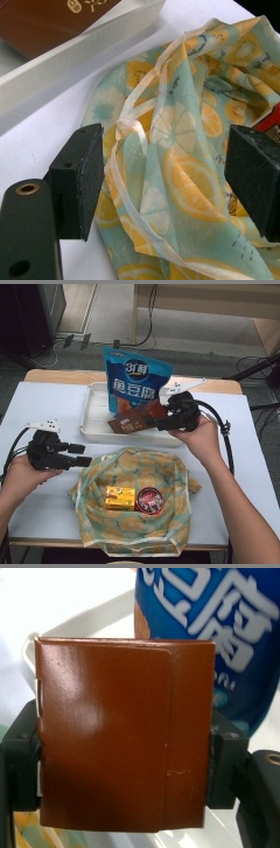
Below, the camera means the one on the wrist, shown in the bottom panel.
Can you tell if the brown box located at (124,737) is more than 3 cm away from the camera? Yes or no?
yes

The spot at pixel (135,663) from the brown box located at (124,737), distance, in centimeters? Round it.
around 2 cm

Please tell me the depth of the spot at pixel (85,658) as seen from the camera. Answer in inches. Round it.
around 3 in

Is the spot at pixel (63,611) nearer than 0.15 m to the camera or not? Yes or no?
no

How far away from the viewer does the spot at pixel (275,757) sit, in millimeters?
around 76 mm

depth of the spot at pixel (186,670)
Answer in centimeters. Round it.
around 8 cm

